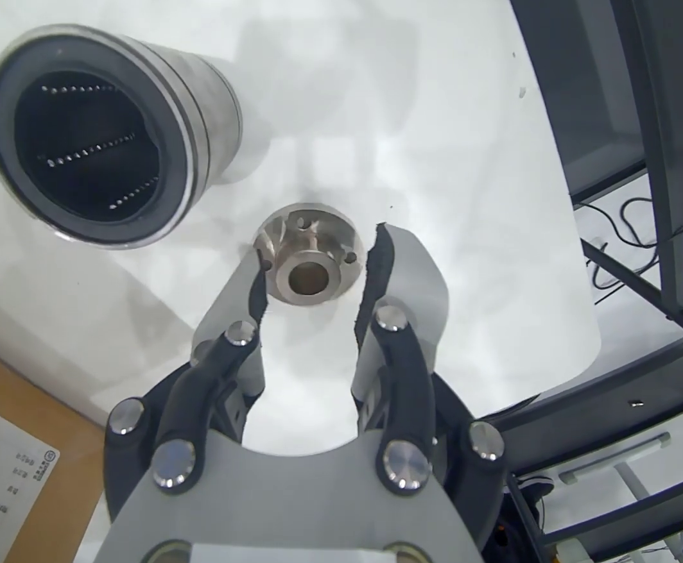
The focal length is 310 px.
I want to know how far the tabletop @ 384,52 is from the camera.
11.1 cm
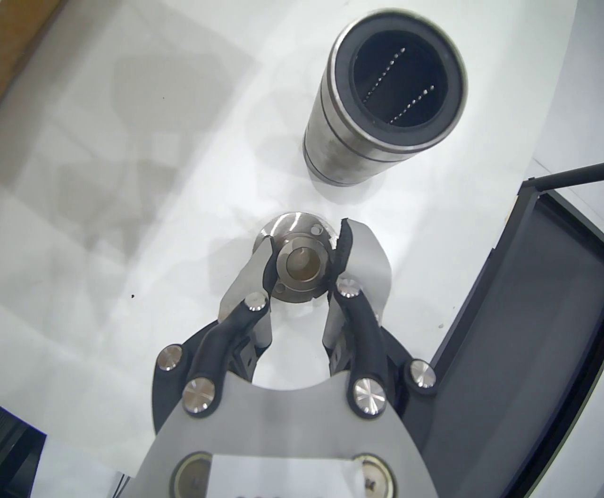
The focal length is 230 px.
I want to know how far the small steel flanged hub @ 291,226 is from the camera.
13.1 cm
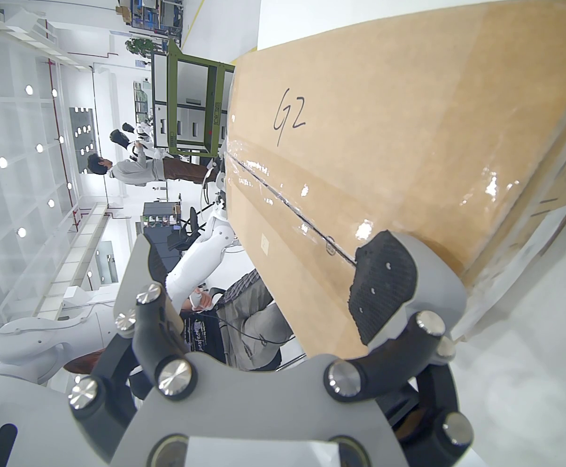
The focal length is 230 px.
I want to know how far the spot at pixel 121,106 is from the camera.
482.4 cm
